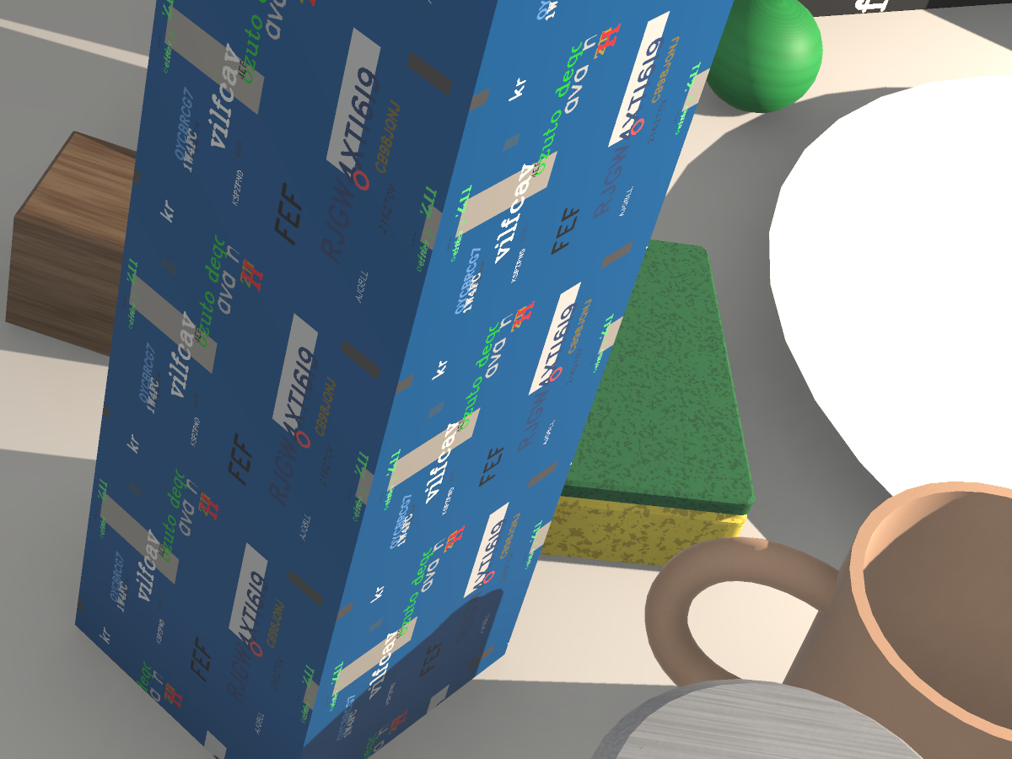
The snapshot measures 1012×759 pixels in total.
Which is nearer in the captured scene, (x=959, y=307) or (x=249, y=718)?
(x=249, y=718)

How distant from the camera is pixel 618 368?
1.840ft

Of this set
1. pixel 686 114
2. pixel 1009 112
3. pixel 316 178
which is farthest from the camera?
pixel 1009 112

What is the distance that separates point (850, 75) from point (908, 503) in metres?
0.293

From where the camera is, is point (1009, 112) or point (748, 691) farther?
point (1009, 112)

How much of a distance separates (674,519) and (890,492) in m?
0.065

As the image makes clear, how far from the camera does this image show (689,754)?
14.61 inches

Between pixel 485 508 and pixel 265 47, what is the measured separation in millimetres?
124

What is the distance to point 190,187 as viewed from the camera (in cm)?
39.7

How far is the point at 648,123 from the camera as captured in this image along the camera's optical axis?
1.297 feet

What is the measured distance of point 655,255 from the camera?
59.8 centimetres

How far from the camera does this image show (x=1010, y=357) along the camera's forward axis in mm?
640

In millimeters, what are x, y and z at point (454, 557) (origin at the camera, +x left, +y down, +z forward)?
(11, 38, 454)

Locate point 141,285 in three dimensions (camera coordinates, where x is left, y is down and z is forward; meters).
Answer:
(0.071, -0.018, 0.421)

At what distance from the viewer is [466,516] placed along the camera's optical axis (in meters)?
0.446

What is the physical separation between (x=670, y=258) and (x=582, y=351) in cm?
16.5

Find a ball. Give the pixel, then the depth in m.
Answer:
[766, 55], 0.680 m

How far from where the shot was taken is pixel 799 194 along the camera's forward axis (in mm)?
652
